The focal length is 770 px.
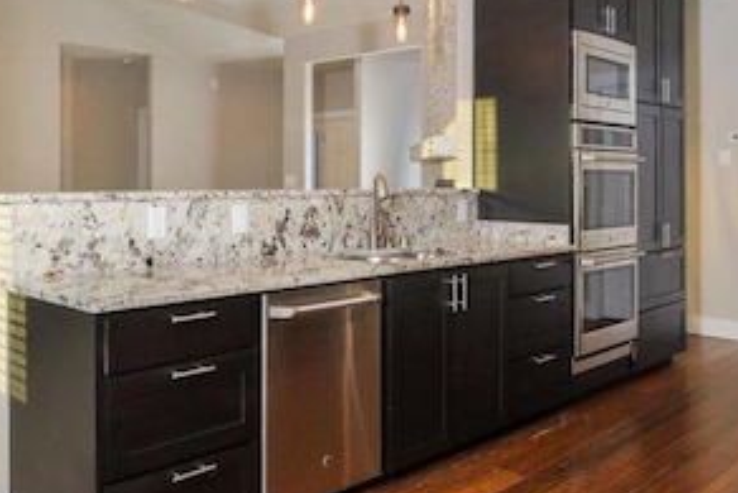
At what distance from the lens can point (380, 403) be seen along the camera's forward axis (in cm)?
305

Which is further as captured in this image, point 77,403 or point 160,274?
point 160,274

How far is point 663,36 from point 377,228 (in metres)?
2.39

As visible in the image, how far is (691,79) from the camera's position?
5.98 metres

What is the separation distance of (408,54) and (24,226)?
2.71 m

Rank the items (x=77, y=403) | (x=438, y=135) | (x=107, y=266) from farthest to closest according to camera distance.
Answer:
(x=438, y=135) > (x=107, y=266) > (x=77, y=403)

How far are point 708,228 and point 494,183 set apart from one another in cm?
249

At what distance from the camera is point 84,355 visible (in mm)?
2164

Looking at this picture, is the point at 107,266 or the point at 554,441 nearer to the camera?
the point at 107,266

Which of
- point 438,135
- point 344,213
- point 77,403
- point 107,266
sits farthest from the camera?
point 438,135

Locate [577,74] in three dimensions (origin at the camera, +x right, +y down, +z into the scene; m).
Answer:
(1.07, -0.90, 4.02)

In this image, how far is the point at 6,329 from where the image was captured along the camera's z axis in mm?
2479

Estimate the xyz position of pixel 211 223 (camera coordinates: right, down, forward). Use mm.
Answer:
(-636, -97, 3046)

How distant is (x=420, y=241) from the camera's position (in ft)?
13.7

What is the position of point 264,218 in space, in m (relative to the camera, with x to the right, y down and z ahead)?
(-0.46, -0.13, 3.28)

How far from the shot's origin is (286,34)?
6.55m

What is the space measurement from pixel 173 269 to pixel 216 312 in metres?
0.51

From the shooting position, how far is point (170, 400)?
232 centimetres

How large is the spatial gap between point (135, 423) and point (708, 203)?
500 centimetres

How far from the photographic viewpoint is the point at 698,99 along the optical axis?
5962 millimetres

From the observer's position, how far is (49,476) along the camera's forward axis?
2.34 metres

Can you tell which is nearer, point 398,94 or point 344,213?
point 344,213

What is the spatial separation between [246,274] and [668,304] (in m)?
3.22
